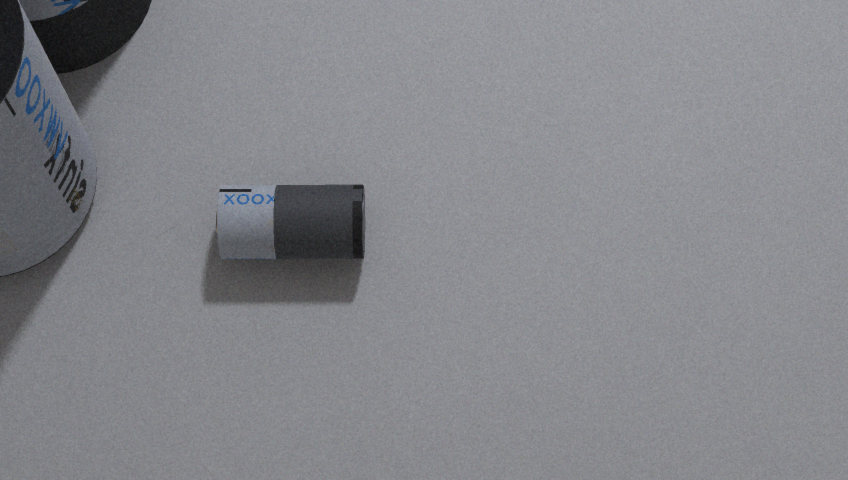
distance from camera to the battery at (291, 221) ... 47 centimetres
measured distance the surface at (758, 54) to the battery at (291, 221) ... 19 centimetres
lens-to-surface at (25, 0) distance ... 47 centimetres
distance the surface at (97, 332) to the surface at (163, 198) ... 5 centimetres
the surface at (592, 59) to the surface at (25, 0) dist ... 21 centimetres
